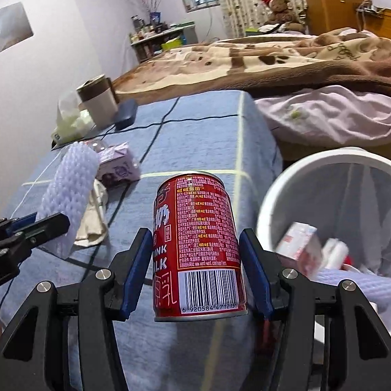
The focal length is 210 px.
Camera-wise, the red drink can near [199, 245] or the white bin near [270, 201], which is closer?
red drink can
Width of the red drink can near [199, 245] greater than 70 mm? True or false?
False.
